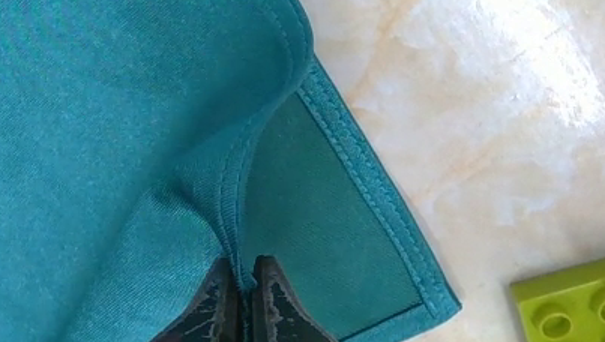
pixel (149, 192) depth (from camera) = 7.3in
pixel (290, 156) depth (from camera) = 7.1in
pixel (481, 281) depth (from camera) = 7.7in
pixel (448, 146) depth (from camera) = 7.1in
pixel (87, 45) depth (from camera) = 6.7in
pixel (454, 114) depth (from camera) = 6.9in
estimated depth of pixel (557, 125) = 6.9in
